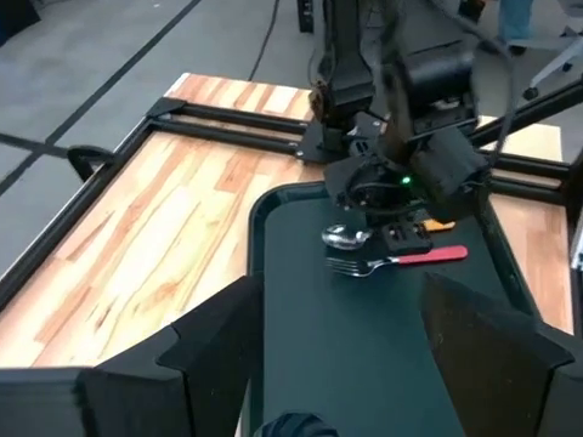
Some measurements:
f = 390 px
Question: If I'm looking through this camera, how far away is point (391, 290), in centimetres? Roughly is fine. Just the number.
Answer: 52

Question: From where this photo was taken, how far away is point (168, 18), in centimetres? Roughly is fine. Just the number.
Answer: 311

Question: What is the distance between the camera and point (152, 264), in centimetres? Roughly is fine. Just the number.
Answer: 58

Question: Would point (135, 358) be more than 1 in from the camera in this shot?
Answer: yes

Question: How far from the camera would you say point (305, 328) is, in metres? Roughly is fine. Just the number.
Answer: 0.50

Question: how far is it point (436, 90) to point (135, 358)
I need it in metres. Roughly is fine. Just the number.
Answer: 0.35

